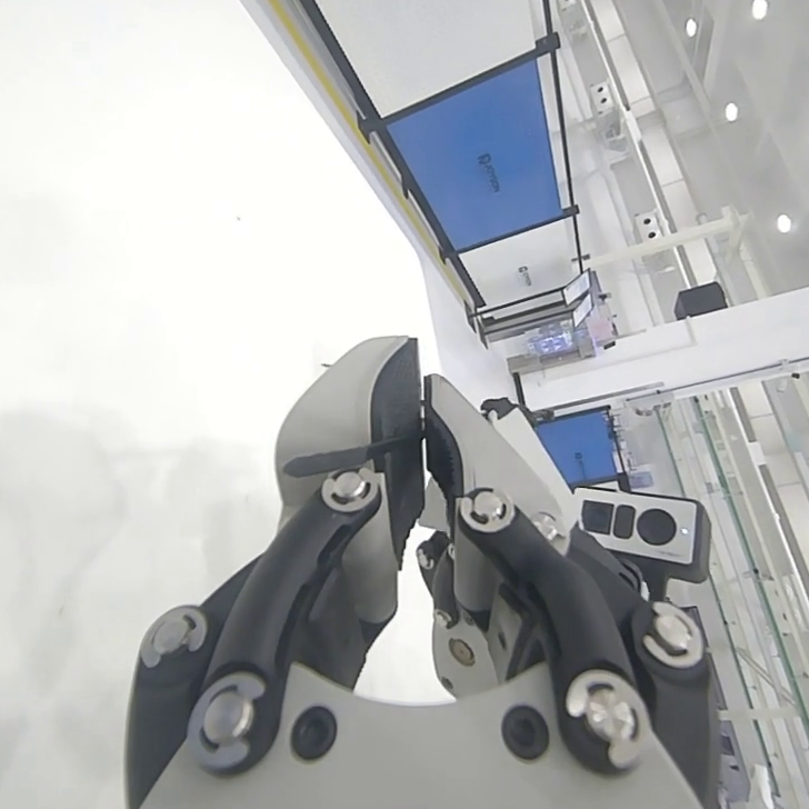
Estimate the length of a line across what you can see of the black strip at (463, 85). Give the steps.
True size ~ 88.6 cm
Endpoints: (391, 123), (558, 38)
Size in the image = sqrt((558 - 391)**2 + (123 - 38)**2) = 187 px
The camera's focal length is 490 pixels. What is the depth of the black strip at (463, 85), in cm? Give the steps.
Depth = focal length * true size / size in the image = 490 * 88.6 / 187 = 232.2 cm
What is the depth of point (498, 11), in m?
2.17
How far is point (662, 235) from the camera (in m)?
4.81
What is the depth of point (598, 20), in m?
5.27
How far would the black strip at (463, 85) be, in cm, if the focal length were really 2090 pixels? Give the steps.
Depth = focal length * true size / size in the image = 2090 * 88.6 / 187 = 990.2 cm
